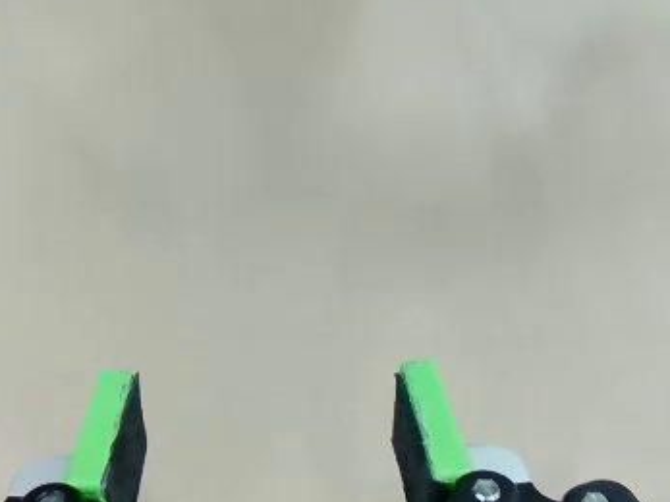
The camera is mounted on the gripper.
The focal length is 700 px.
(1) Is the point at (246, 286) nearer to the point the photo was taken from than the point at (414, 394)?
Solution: nope
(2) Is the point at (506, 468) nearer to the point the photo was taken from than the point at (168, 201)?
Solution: yep
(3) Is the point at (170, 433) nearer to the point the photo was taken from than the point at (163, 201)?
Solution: yep
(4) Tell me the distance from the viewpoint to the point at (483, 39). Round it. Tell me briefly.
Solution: Approximately 0.44 meters.
